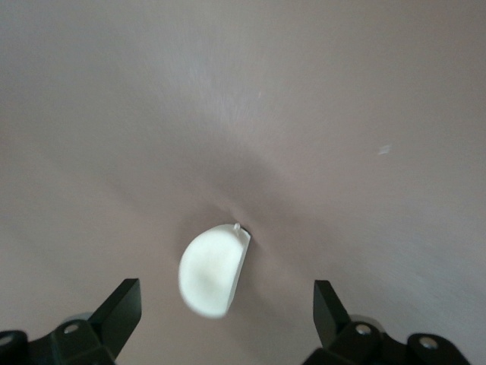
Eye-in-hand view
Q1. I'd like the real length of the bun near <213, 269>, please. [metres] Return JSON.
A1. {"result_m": 0.066}

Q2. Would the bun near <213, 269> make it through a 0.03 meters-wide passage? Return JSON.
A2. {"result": false}

